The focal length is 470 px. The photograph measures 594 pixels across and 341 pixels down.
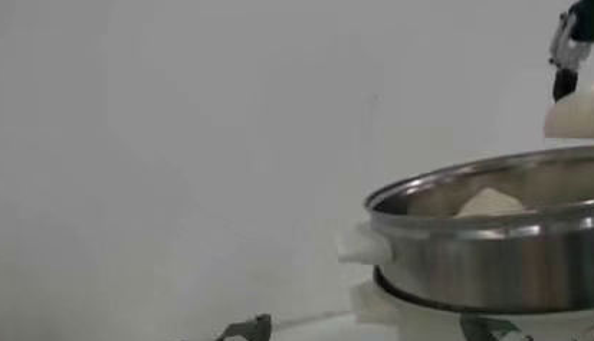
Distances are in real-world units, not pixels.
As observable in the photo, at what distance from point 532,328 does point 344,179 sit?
0.441 meters

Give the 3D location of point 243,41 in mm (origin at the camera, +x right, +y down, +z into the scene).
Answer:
(-74, -183, 702)

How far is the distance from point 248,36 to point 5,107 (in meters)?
0.346

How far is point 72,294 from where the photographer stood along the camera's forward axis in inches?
28.45

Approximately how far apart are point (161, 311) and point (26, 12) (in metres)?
0.455

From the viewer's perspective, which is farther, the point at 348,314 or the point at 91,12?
the point at 348,314

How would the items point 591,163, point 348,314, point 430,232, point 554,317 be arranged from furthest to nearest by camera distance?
point 348,314 → point 591,163 → point 430,232 → point 554,317

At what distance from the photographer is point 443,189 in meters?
0.550

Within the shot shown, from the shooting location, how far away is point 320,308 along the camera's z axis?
746 millimetres

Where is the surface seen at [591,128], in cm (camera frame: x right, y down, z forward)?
(28.6, -4.1, 43.6)

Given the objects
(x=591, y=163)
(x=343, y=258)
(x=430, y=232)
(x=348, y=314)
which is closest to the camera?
(x=430, y=232)

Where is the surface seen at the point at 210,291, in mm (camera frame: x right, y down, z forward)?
(-132, 188, 735)

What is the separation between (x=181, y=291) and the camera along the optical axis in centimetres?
73.2

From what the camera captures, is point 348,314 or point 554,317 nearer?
point 554,317

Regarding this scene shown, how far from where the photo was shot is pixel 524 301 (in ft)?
1.008

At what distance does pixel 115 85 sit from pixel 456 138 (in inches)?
20.05

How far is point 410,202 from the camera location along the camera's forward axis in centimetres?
53.3

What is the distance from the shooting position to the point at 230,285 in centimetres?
73.6

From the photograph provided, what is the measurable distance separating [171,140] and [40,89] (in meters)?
0.184

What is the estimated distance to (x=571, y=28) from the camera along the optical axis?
46.6cm

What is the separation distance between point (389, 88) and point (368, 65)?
0.046 m

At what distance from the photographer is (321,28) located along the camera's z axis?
0.706 metres

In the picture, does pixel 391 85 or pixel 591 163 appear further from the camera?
pixel 391 85
